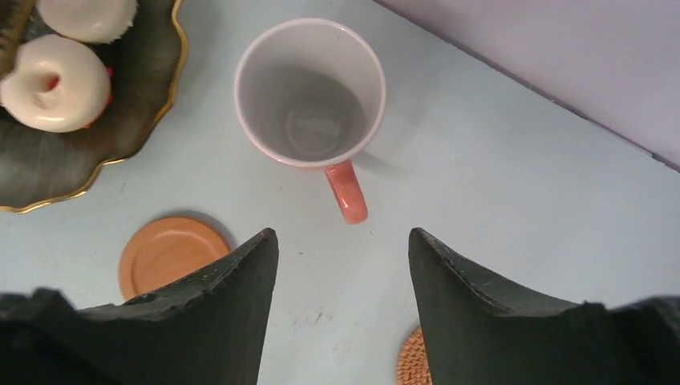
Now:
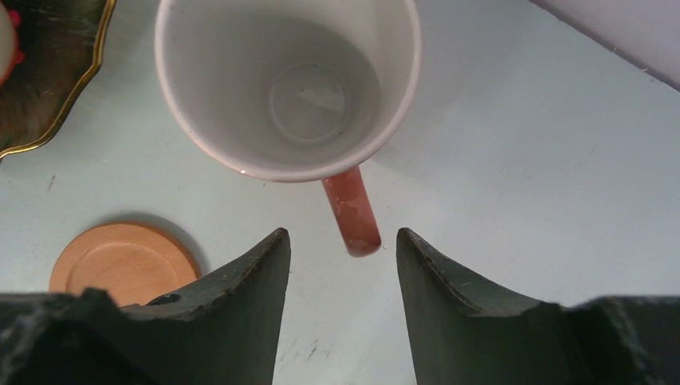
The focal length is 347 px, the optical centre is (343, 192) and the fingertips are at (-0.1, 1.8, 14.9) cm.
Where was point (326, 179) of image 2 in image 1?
[329, 168]
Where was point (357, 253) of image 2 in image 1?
[352, 221]
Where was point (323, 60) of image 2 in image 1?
[325, 97]
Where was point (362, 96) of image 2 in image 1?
[352, 121]
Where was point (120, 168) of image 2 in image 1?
[174, 177]
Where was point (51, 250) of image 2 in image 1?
[120, 240]
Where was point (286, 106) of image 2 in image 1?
[299, 129]
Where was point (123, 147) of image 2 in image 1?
[177, 161]
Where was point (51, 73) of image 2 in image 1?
[133, 109]
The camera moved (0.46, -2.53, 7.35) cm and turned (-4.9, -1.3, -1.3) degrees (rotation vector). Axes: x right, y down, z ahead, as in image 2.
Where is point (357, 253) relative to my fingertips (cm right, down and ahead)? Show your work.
In image 1: (352, 221)
Lens distortion: small
With the camera's turn undone = (352, 221) rotated by (4.9, 1.3, 1.3) degrees = (360, 192)
Parallax in y = 192 − 253 = -61 px
Pixels from centre = 192 − 192 = 0 px
Depth = (focal length × move down − pixels from centre × move ahead) ÷ parallax = (347 × (-2.53) − 0 × 7.35) ÷ (-61) = (-877.91 − 0) ÷ (-61) = -877.91 ÷ (-61) = 14.4 cm
Right of the camera = (x − centre x) × depth ÷ focal length = (357 − 343) × 14.4 ÷ 347 = 0.6 cm
Down from the camera = (y − centre y) × depth ÷ focal length = (253 − 192) × 14.4 ÷ 347 = 2.5 cm
Offset = (right, down, depth) − fingertips = (0.6, 2.5, 14.4) − (-0.1, 1.8, 14.9) = (0.7, 0.7, -0.5) cm
Is that point where the fingertips would close? yes
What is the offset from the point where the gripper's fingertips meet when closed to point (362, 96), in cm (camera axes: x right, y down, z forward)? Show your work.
In image 1: (352, 121)
Lens distortion: small
With the camera's turn undone = (352, 121) rotated by (4.9, 1.3, 1.3) degrees = (362, 90)
Parallax in y = 90 − 96 = -6 px, too small to triangulate
Depth by eye ≈ 18.8 cm
Right of the camera = (x − centre x) × depth ÷ focal length = (362 − 343) × 18.8 ÷ 347 = 1.0 cm
Down from the camera = (y − centre y) × depth ÷ focal length = (96 − 192) × 18.8 ÷ 347 = -5.2 cm
Offset = (right, down, depth) − fingertips = (1.0, -5.2, 18.8) − (-0.1, 1.8, 14.9) = (1.1, -7.0, 3.9) cm
Is that point where the fingertips would close? no
